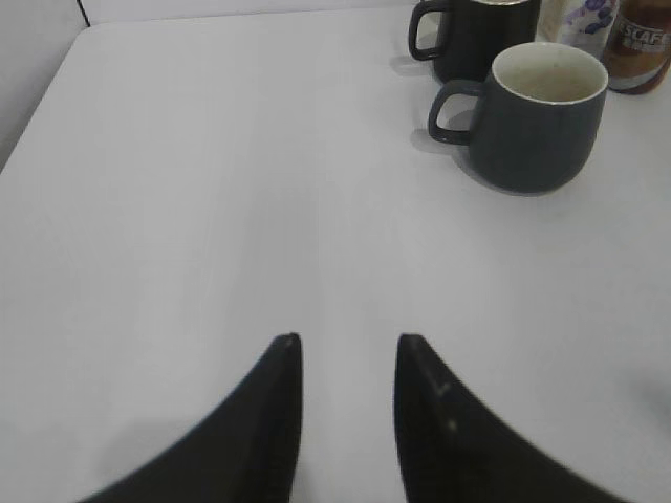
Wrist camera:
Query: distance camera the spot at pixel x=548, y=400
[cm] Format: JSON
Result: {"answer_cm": 28.7}
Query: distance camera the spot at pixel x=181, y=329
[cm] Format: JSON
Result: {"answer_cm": 32.6}
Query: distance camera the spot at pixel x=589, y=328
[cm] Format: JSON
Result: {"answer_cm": 31.6}
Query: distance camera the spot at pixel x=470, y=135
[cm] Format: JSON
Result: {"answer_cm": 40.7}
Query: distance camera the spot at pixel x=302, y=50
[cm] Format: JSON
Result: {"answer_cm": 55.2}
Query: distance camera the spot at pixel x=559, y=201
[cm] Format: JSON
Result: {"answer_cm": 38.9}
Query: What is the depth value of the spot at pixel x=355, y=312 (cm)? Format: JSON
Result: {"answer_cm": 32.9}
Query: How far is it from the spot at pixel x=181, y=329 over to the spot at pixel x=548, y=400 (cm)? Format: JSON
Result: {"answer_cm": 22.0}
